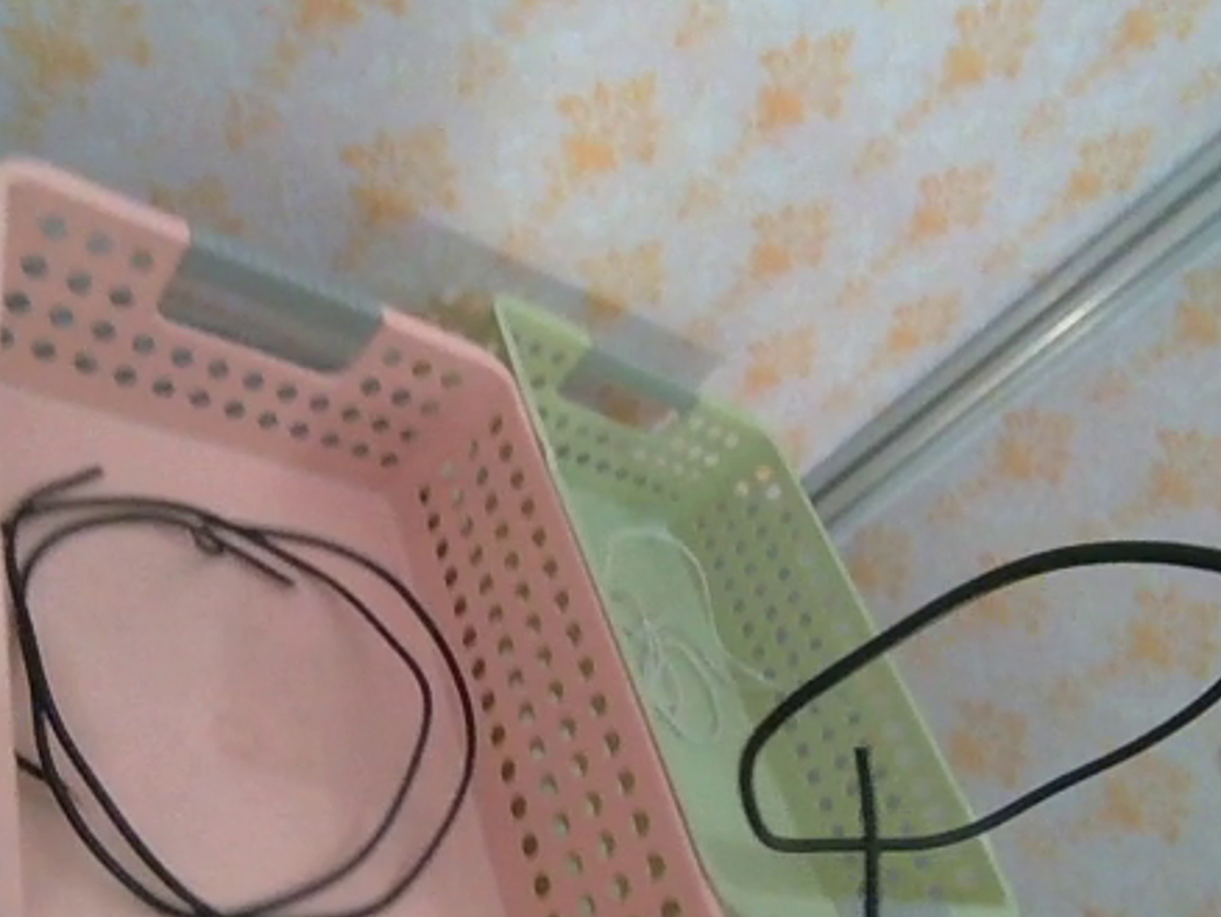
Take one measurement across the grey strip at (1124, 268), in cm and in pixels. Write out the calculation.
Real size ≈ 4.4 cm
Edges: (1098, 237), (1146, 295)
Size in the image = √((1146 − 1098)² + (295 − 237)²) = 75 px
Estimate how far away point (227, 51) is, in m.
0.40
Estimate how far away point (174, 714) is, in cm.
34.7
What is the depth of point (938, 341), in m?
0.69
